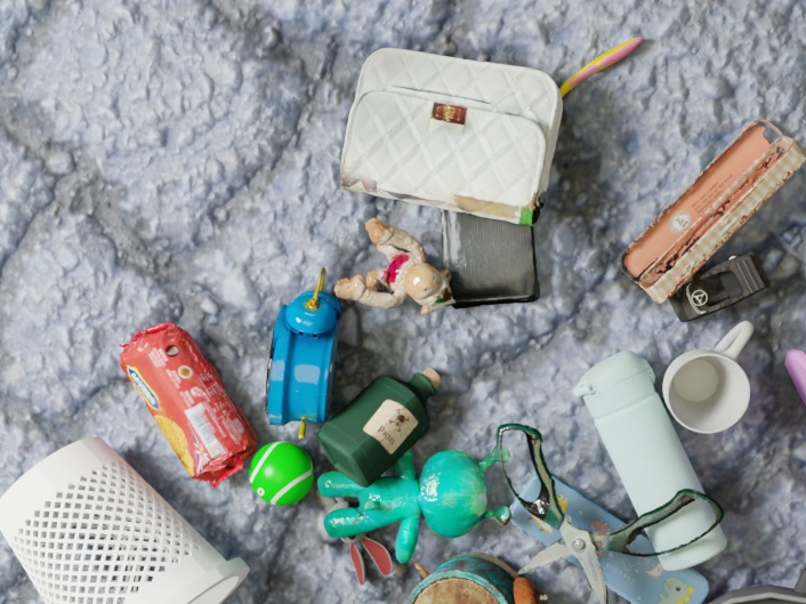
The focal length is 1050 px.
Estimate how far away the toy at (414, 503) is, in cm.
103.2
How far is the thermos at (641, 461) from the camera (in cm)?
99.1
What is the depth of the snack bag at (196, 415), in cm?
105.8
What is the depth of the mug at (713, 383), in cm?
96.2
